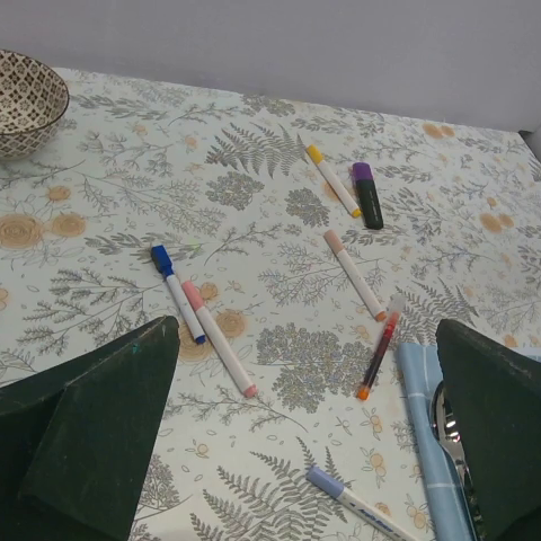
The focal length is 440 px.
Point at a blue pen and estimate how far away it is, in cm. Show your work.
Position in the image: (163, 264)
Edges: (154, 246), (203, 343)
Apparent size = sqrt((203 - 154)**2 + (343 - 246)**2) = 109 px
Real size ~ 10.4 cm
Depth = focal length * real size / apparent size = 440 * 10.4 / 109 = 42.0 cm
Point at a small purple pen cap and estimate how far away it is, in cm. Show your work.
Position in the image: (316, 476)
Edges: (308, 471), (341, 493)
Apparent size = sqrt((341 - 308)**2 + (493 - 471)**2) = 40 px
Real size ~ 3.2 cm
Depth = focal length * real size / apparent size = 440 * 3.2 / 40 = 35.2 cm
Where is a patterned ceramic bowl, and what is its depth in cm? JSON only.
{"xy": [12, 98], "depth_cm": 43.7}
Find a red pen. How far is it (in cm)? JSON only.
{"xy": [396, 307], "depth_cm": 50.4}
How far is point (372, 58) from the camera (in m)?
0.65
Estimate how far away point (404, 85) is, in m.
0.71
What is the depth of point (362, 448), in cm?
39.9
